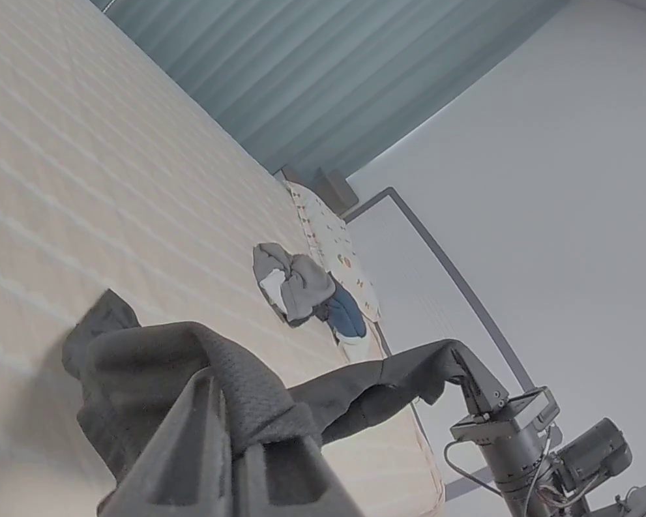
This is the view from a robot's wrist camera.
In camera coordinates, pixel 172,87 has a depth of 42.9 in.
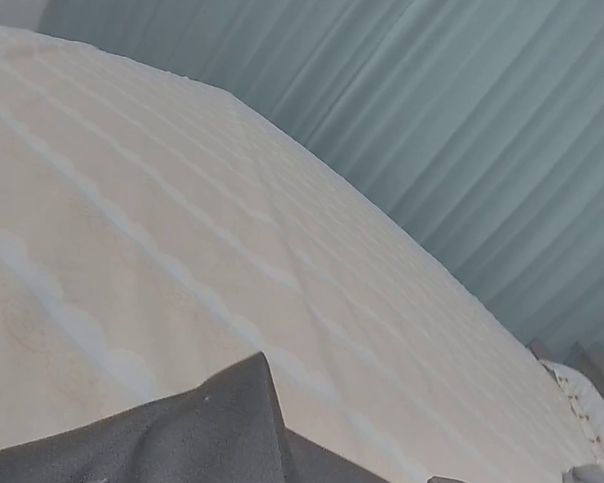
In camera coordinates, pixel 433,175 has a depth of 51.3 in.
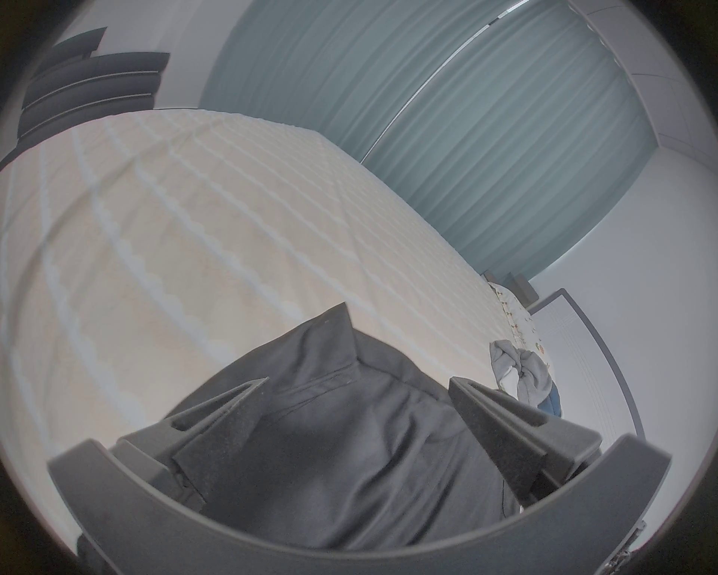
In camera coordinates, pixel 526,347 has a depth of 28.8 in.
